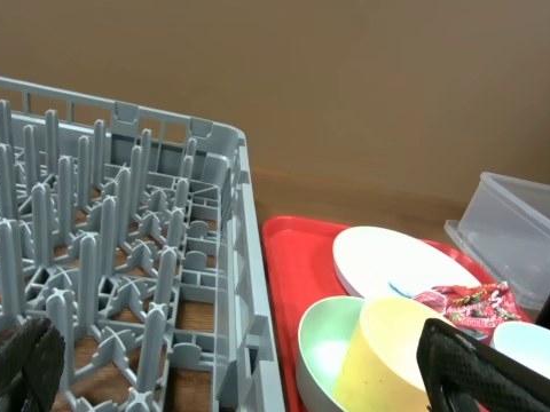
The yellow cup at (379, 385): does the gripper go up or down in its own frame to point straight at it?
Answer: Down
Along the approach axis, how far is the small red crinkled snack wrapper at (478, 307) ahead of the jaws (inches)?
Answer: Around 8.5 inches
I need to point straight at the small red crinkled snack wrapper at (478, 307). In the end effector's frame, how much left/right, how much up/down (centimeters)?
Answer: 23.7 centimeters to the right; 18.0 centimeters down
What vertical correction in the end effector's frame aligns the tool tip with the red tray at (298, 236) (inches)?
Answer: 6.7 inches down
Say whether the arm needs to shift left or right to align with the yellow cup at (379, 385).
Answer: Right
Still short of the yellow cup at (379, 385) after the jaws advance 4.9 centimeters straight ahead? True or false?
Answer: True
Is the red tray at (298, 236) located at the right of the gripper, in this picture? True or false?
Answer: True
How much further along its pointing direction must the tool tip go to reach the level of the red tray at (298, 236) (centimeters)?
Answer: Around 34.1 centimeters
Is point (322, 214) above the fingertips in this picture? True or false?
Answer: True
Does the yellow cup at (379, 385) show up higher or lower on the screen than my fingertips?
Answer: Lower
